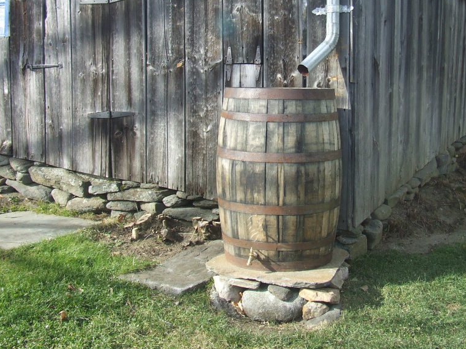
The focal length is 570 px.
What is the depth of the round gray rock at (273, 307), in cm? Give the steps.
Opposite edges: (241, 298), (304, 303)
True size: about 38.9 cm
Size in the image = sqrt((304 - 241)^2 + (303 - 298)^2) = 63 px
Depth = focal length * true size / size in the image = 570 * 38.9 / 63 = 352.0 cm
